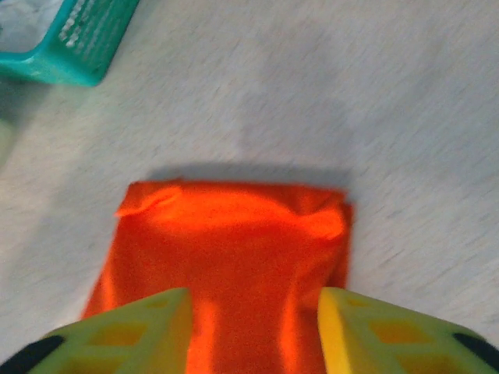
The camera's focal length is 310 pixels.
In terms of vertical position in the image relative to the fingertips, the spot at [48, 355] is further down.
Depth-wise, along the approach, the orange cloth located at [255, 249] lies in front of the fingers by 15.0 cm.
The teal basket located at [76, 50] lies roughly 42.8 cm from the fingertips.
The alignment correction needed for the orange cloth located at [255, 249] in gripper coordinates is 0.2 cm to the right and 9.4 cm down.
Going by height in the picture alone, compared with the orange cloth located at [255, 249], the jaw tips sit lower.
